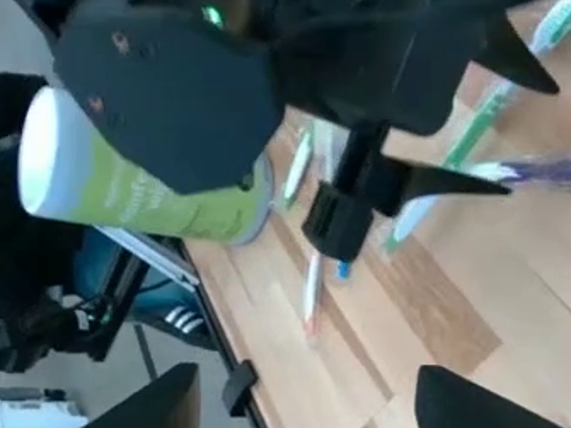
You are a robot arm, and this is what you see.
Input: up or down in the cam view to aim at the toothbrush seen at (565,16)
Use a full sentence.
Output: In the camera picture, the vertical way to aim at the toothbrush seen at (565,16) is up.
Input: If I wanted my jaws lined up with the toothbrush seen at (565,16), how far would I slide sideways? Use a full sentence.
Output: The horizontal offset in the image from the tool tip to the toothbrush seen at (565,16) is 0.171 m right.
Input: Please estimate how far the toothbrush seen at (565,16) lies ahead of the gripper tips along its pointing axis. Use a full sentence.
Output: To be level with the toothbrush seen at (565,16), the gripper must still advance 0.264 m.
